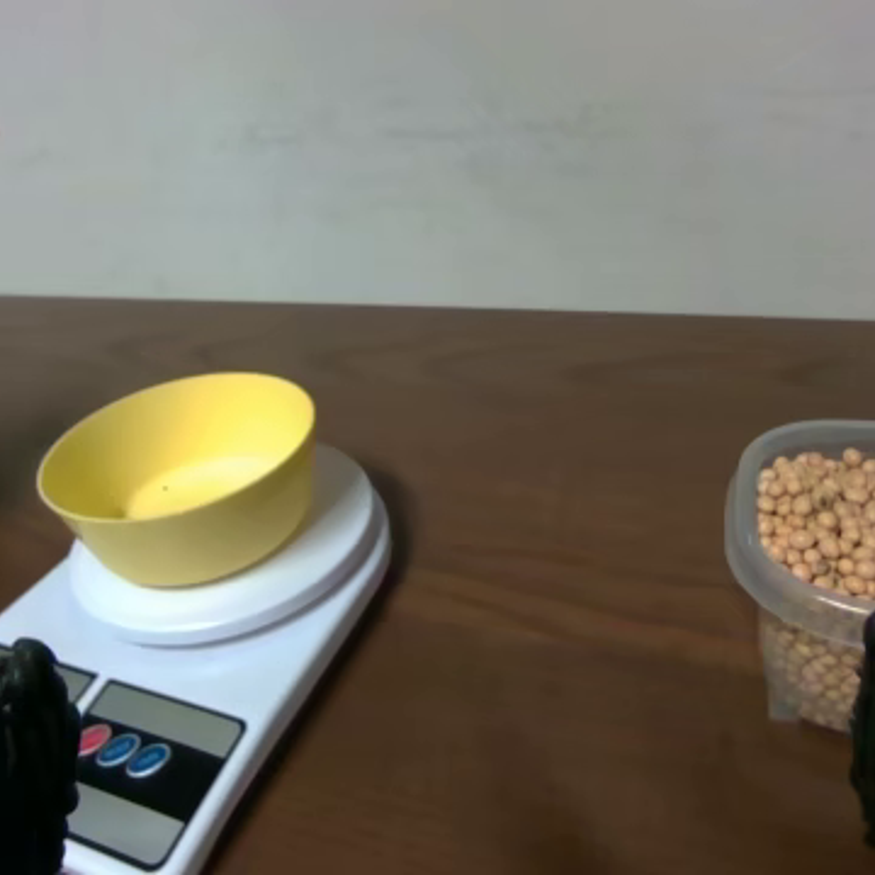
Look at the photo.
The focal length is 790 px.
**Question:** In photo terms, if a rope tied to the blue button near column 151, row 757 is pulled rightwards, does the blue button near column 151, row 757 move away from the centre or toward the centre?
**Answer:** Toward the centre

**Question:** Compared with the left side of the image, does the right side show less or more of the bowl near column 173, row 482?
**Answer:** Less

